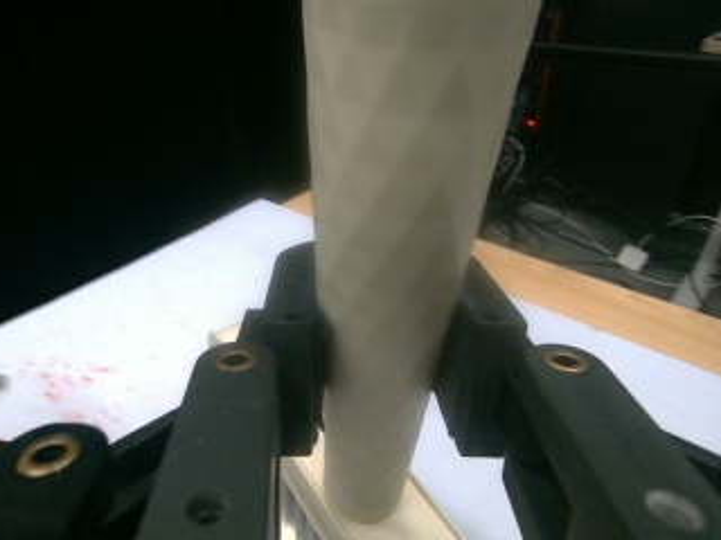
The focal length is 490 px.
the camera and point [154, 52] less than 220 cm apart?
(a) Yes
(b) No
(a) Yes
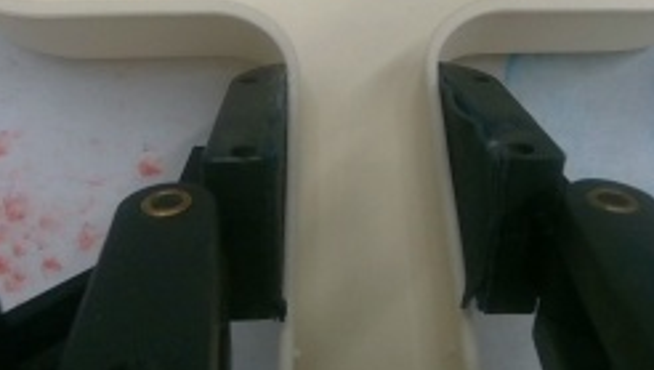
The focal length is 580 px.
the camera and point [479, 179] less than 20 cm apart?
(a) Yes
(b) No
(a) Yes
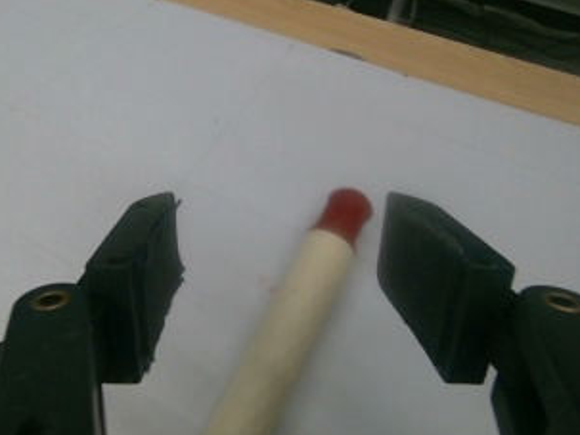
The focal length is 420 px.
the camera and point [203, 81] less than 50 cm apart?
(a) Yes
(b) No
(a) Yes
